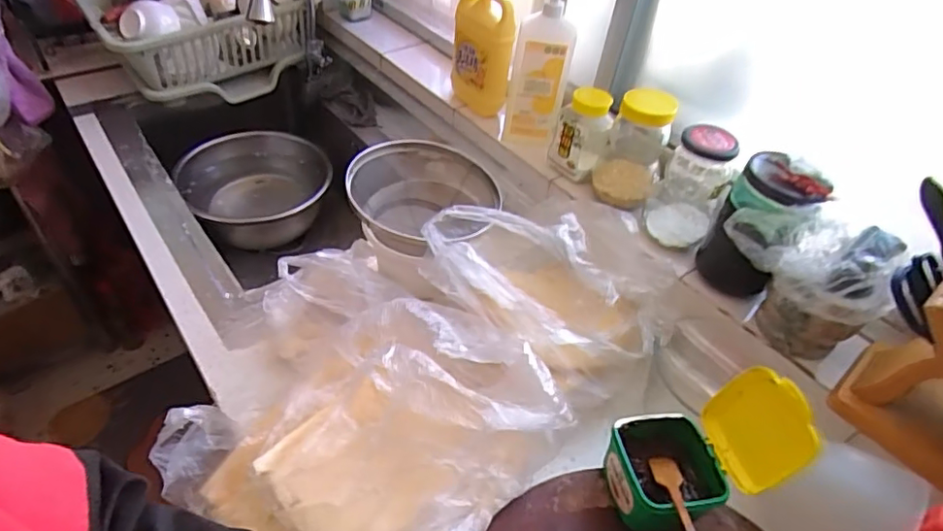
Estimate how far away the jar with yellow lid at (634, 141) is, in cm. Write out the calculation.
Edge pixels: (660, 89), (613, 206)
True size ~ 18.1 cm
Size in the image = sqrt((660 - 613)**2 + (206 - 89)**2) = 126 px
Focal length ~ 560 px
Depth = focal length * true size / size in the image = 560 * 18.1 / 126 = 80.4 cm
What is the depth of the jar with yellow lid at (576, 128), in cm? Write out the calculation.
Edge pixels: (598, 88), (565, 176)
True size ~ 14.7 cm
Size in the image = sqrt((598 - 565)**2 + (176 - 88)**2) = 94 px
Depth = focal length * true size / size in the image = 560 * 14.7 / 94 = 87.6 cm
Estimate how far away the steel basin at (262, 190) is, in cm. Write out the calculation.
Edge pixels: (172, 178), (332, 178)
True size ~ 33.9 cm
Size in the image = 332 - 172 = 160 px
Depth = focal length * true size / size in the image = 560 * 33.9 / 160 = 118.7 cm
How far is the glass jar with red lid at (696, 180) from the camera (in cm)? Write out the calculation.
Edge pixels: (722, 127), (662, 246)
True size ~ 18.0 cm
Size in the image = sqrt((722 - 662)**2 + (246 - 127)**2) = 133 px
Depth = focal length * true size / size in the image = 560 * 18.0 / 133 = 75.8 cm
